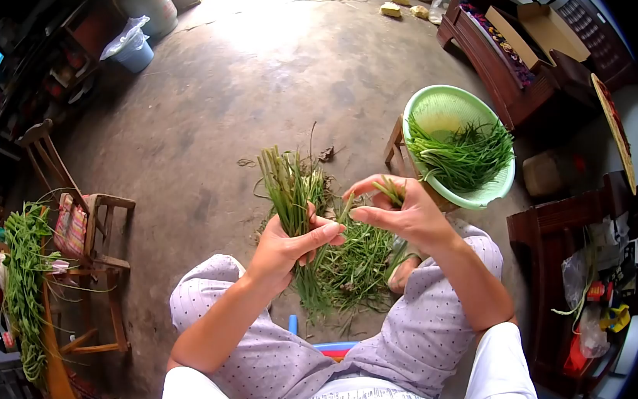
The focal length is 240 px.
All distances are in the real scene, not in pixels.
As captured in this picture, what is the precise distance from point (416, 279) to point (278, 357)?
1.078ft

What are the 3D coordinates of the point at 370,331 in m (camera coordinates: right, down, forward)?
(0.194, 0.471, 0.749)

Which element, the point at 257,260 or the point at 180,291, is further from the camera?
the point at 180,291

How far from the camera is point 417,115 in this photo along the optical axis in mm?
561

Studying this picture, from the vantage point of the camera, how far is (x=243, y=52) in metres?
1.048

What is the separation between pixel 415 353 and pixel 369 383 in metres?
0.105

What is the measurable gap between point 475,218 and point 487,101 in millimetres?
624

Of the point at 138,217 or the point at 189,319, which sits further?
the point at 138,217

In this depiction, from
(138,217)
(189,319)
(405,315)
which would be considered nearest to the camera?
(189,319)

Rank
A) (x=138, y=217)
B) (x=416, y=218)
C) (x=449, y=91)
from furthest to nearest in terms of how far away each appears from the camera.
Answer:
1. (x=138, y=217)
2. (x=449, y=91)
3. (x=416, y=218)

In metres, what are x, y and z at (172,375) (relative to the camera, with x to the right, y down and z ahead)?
(-0.214, 0.260, 0.228)

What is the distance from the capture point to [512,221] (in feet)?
2.562

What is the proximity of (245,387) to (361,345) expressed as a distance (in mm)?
280

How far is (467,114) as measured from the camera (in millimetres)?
552

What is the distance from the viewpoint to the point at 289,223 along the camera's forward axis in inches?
10.78

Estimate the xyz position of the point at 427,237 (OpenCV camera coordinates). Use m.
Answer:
(0.116, 0.038, 0.233)

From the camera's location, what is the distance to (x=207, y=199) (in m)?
0.877

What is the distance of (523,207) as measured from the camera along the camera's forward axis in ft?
2.837

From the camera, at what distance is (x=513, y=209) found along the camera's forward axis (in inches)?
33.02

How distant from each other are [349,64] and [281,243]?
3.411 ft

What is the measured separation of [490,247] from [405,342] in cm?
24.8

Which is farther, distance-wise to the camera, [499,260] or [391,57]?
[391,57]

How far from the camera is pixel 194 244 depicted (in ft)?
2.687
